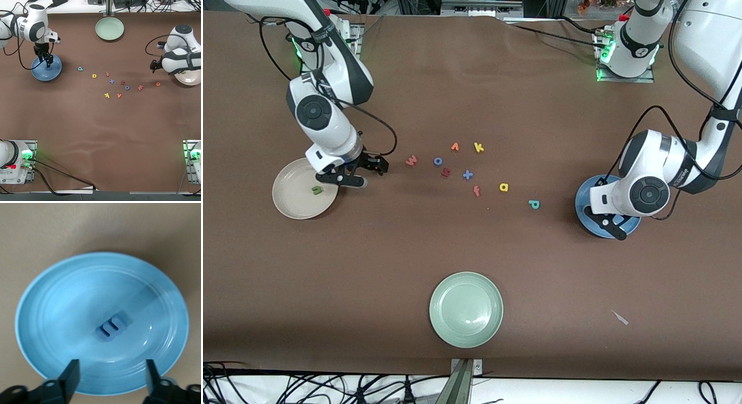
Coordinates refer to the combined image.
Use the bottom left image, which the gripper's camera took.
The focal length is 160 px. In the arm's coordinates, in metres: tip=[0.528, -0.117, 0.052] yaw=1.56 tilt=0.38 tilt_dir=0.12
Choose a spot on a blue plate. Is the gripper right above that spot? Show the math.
Blue plate: pixel (50, 308)
Spot straight below the gripper: (112, 337)
Offset right in the image: about -0.068 m
Offset up in the image: about 0.045 m
Image right, in the arm's axes = (cos(yaw), sin(yaw)) = (cos(1.56), sin(1.56)) = (0.011, 1.000)
Image up, in the arm's axes = (-sin(yaw), cos(yaw)) = (-1.000, 0.011)
Move = offset right * image right + offset up * image up = -0.068 * (0.011, 1.000) + 0.045 * (-1.000, 0.011) = (-0.046, -0.068) m
New position = tip + move = (0.528, -0.117) + (-0.046, -0.068) = (0.482, -0.185) m
Distance to move = sqrt((-0.046)^2 + (-0.068)^2) = 0.082 m
Lined up (within 0.02 m)? 0.082 >= 0.02, so no
